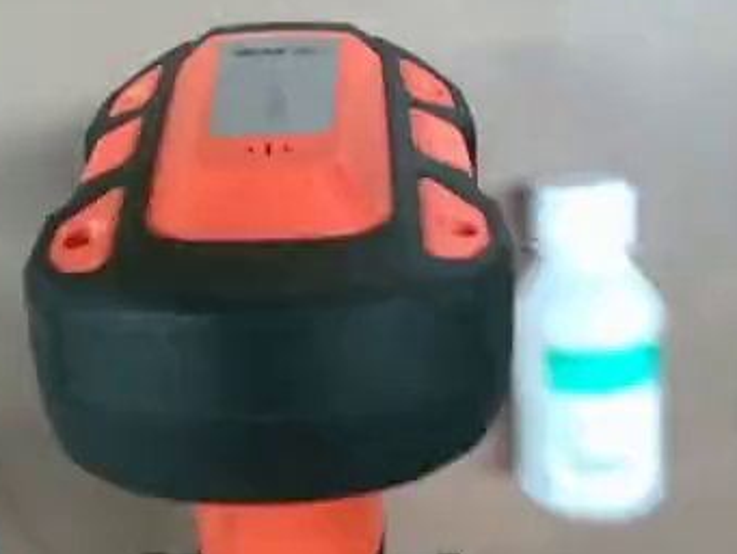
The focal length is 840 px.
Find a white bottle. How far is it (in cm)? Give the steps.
Pixel: (591, 314)
Edge pixels: (588, 180), (588, 518)
Size in pixels = 518 - 180 = 338 px
Real size: about 10.2 cm
Depth = focal length * real size / size in pixels = 840 * 10.2 / 338 = 25.3 cm
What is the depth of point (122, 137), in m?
0.115
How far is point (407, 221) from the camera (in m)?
0.094
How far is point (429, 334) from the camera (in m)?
0.085
